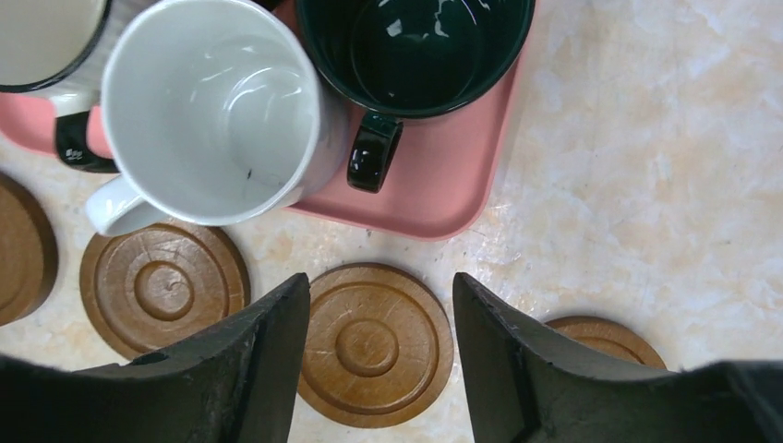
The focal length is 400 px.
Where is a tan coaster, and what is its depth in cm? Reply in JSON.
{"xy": [594, 331], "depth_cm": 24.1}
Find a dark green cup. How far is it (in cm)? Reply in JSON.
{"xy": [412, 55], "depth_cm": 22.5}
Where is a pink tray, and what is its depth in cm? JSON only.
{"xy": [427, 203], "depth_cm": 24.2}
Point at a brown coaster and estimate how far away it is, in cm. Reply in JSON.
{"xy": [164, 279], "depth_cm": 25.6}
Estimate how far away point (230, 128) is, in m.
0.23
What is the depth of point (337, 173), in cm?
24.2
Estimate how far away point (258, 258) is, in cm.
25.6
